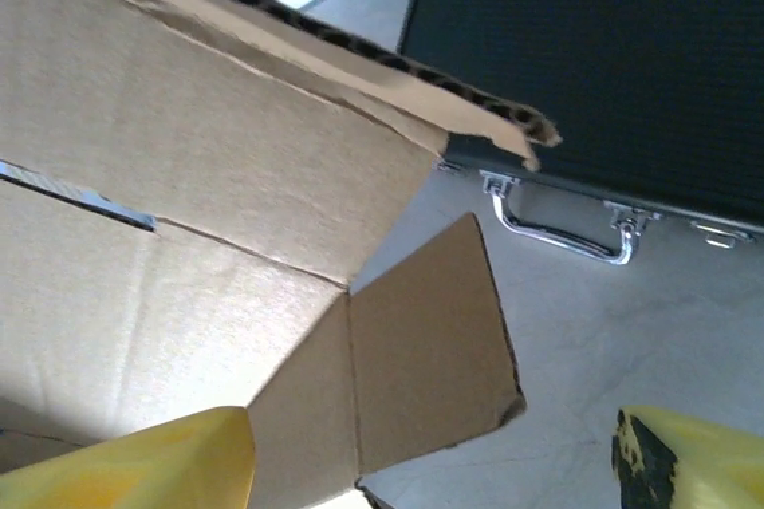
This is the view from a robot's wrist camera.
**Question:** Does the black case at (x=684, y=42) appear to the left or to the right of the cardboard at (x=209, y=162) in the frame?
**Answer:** right

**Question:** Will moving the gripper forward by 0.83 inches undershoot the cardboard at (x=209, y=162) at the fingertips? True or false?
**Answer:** True

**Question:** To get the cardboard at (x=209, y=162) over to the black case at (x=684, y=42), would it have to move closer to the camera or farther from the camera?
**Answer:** farther

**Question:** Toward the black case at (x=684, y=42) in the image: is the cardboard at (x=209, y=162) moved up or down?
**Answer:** up

